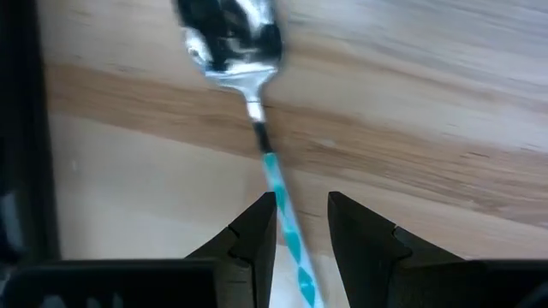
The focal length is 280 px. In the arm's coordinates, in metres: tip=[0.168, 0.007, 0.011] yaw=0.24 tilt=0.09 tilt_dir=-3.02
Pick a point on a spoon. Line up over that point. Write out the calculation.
Spoon: pixel (233, 38)
Going straight down, the gripper lands at: (302, 179)
Gap right in the picture ~ -0.029 m
Gap up in the picture ~ 0.063 m
Picture right, in the arm's axes = (cos(yaw), sin(yaw)) = (cos(0.24), sin(0.24)) = (0.971, 0.238)
Picture up, in the arm's axes = (-sin(yaw), cos(yaw)) = (-0.238, 0.971)
Move = gap right * picture right + gap up * picture up = -0.029 * (0.971, 0.238) + 0.063 * (-0.238, 0.971) = (-0.043, 0.054) m
Goal = tip + move = (0.168, 0.007) + (-0.043, 0.054) = (0.125, 0.061) m
Distance to move = sqrt((-0.043)**2 + 0.054**2) = 0.069 m
Lined up already (within 0.02 m)? 0.069 >= 0.02, so no
